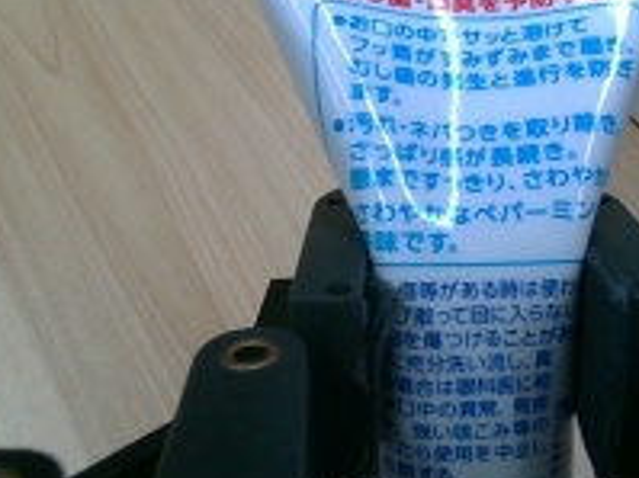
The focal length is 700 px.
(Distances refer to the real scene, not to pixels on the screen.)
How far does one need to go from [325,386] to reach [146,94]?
192 millimetres

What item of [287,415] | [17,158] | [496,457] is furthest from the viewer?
[17,158]

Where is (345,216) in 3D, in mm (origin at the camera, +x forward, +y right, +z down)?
(91, 4, -3)

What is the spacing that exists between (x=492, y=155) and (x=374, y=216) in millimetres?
15

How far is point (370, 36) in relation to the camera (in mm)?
79

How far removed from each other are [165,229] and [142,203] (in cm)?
1.2

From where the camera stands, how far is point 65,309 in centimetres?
21.2

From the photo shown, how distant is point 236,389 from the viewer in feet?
0.215

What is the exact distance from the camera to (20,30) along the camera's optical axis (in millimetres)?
264

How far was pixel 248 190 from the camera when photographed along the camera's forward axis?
22.6 centimetres

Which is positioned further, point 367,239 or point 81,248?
point 81,248

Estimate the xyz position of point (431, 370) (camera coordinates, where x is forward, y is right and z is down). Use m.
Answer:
(0.081, 0.013, 0.015)

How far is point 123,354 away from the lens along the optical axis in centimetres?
20.4

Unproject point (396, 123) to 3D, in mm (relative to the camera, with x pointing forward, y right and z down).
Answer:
(79, 9, -13)

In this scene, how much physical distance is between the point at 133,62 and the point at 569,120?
206 mm

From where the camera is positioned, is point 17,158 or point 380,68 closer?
point 380,68

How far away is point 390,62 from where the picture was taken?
0.079 metres

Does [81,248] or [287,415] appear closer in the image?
[287,415]

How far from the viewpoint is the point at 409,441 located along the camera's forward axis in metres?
0.084

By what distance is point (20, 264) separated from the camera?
0.719ft

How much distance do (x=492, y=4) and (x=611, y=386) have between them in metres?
0.044

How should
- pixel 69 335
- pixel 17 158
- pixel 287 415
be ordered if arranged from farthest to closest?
pixel 17 158 → pixel 69 335 → pixel 287 415

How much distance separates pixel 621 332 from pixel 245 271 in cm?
15.2
